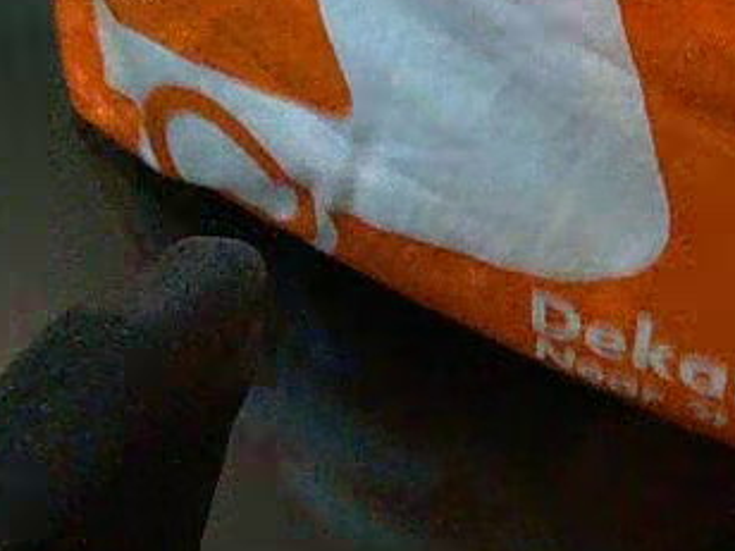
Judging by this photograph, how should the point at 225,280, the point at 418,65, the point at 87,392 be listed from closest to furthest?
1. the point at 87,392
2. the point at 225,280
3. the point at 418,65

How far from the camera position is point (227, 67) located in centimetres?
21.3

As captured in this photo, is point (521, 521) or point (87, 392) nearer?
point (87, 392)

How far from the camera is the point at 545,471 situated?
262 mm

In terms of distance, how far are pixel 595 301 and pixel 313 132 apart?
71 mm

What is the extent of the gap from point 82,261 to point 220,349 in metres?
0.19

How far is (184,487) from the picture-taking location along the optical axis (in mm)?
83

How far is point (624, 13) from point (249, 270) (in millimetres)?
77

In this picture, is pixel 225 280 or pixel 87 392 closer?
pixel 87 392

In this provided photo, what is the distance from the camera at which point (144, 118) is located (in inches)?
10.00

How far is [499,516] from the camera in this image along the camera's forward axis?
257 mm

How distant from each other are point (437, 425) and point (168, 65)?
0.12 metres

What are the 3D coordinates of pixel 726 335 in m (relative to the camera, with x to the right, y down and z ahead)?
(0.073, 0.012, 0.192)

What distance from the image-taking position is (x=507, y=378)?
0.888 feet

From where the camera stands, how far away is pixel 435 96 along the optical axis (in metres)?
0.18

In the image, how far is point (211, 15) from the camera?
0.669 ft

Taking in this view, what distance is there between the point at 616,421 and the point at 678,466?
0.02m

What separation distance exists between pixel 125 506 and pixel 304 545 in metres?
0.18

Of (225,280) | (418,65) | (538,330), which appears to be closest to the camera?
(225,280)

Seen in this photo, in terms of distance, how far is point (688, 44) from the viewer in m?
0.14

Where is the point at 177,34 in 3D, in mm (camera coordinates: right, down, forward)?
(-42, -54, 217)

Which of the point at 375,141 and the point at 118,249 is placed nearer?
the point at 375,141

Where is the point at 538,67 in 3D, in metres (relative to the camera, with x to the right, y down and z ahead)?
(0.029, -0.036, 0.162)
